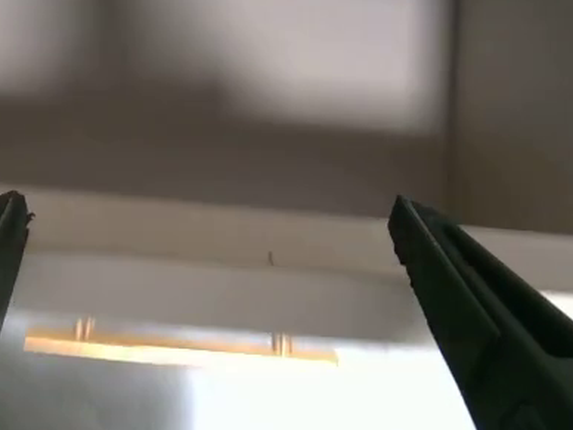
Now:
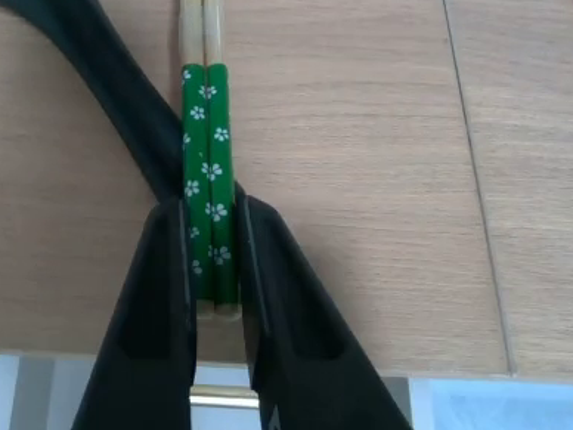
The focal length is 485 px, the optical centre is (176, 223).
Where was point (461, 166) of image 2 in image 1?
out of view
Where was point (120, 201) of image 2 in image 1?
out of view
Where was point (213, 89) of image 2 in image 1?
out of view
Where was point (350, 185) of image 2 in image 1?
out of view
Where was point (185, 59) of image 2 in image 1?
out of view
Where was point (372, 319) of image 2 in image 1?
out of view
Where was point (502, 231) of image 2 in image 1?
out of view
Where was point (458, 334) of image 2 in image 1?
out of view
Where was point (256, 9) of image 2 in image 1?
out of view
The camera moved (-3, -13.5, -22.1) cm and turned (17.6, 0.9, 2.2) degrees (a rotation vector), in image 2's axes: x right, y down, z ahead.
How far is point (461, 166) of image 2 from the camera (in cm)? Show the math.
In image 1: out of view, so can't triangulate
Depth ≈ 16.6 cm
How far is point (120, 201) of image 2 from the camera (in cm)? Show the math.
In image 1: out of view, so can't triangulate
Depth ≈ 15.6 cm
